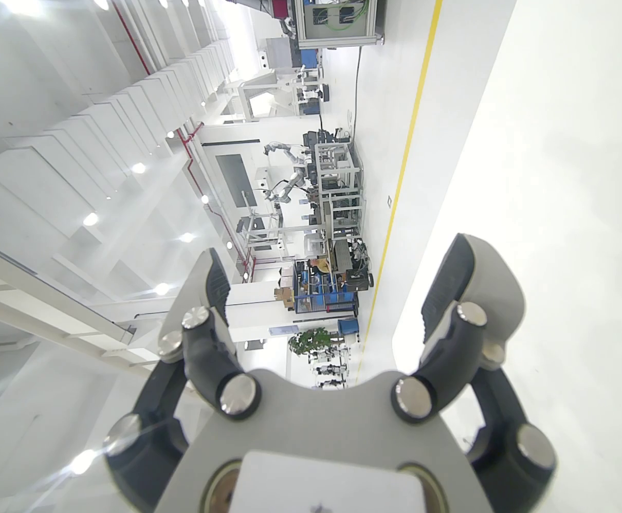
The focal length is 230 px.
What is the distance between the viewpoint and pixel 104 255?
14.944 ft

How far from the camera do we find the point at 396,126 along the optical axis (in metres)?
2.223

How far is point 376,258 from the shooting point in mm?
3728

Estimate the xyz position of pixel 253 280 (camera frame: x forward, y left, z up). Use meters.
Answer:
(7.902, 1.878, -0.750)

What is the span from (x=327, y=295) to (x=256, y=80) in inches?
239.54

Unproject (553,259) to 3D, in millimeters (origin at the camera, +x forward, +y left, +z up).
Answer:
(202, -231, -2)

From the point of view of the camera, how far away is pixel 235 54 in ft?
19.210

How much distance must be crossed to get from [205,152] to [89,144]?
11.604 feet

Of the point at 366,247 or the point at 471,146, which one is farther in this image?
the point at 366,247

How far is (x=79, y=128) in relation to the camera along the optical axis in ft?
11.159

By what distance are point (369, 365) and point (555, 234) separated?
5.696 m

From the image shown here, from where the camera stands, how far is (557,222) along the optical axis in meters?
0.191

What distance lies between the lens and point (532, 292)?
0.757 feet

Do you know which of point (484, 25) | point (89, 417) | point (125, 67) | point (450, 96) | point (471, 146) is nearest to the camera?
point (471, 146)

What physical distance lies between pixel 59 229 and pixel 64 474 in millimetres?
4301

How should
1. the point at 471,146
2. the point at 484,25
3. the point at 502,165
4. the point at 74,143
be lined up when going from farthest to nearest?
1. the point at 74,143
2. the point at 484,25
3. the point at 471,146
4. the point at 502,165

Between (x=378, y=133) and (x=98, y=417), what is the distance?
7293 mm

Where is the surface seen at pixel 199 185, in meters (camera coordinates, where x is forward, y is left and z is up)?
(6.817, 3.267, 2.128)

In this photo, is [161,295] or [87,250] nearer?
[87,250]

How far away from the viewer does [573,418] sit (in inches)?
8.18

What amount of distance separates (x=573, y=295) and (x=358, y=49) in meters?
4.412

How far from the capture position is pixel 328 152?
4.464 metres

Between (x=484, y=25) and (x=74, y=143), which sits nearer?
(x=484, y=25)
